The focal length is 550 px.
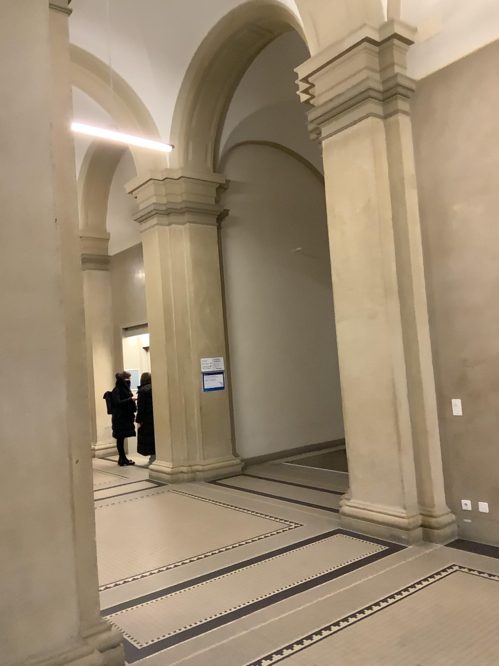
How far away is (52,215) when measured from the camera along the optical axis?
3137mm

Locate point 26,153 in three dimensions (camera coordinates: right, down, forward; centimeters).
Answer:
(-122, -94, 302)

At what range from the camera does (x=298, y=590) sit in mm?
3939

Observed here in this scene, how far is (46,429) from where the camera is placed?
2926 mm

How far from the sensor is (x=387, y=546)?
466 cm

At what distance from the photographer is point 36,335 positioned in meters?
2.95

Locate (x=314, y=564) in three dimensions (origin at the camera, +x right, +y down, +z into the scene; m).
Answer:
(0.52, 1.89, 4.38)

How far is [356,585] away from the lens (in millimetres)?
3963

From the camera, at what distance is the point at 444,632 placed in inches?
129

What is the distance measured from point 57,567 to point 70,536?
0.53 feet

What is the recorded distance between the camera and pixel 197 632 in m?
3.42

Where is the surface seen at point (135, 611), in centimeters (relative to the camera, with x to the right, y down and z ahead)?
(-77, 194, 376)

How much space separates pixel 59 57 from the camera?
321 centimetres

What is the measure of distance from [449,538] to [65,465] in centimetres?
338
